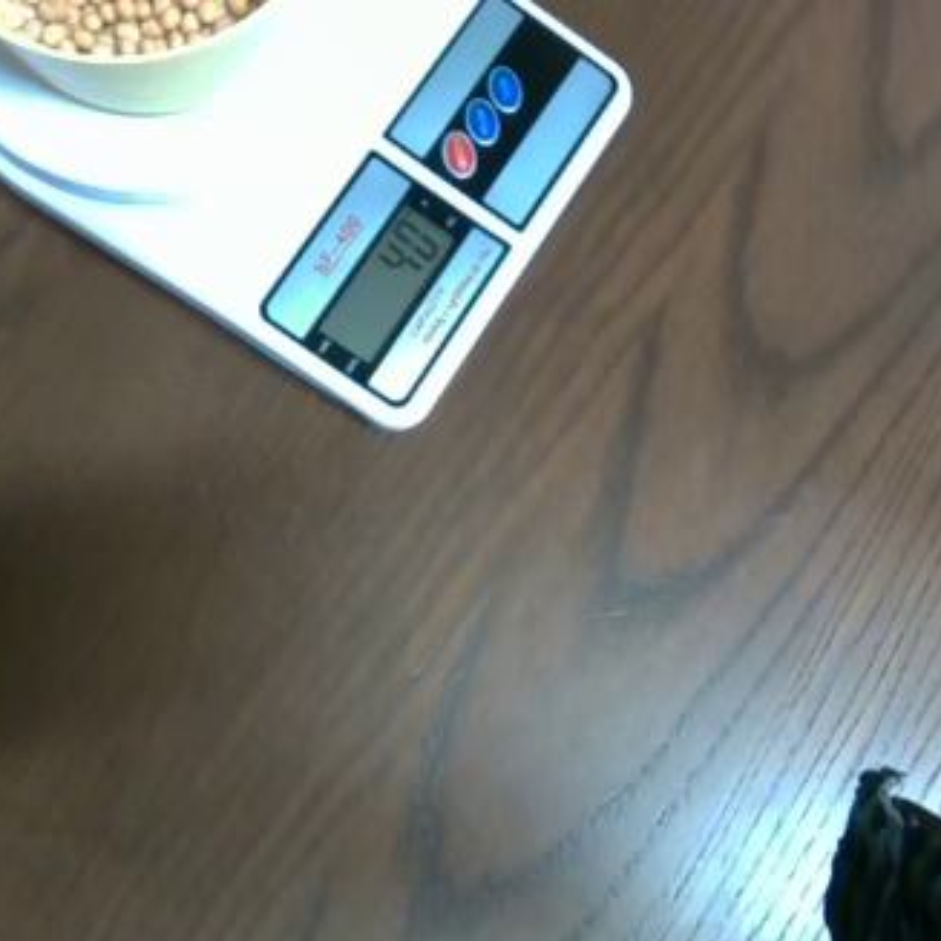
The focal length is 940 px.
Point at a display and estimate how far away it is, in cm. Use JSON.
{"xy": [407, 257], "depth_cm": 30.3}
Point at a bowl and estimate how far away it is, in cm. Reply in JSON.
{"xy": [145, 84], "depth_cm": 25.2}
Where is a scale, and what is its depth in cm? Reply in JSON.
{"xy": [335, 205], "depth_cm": 30.1}
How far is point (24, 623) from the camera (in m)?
0.296
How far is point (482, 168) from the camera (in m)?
0.310
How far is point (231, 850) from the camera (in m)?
0.287
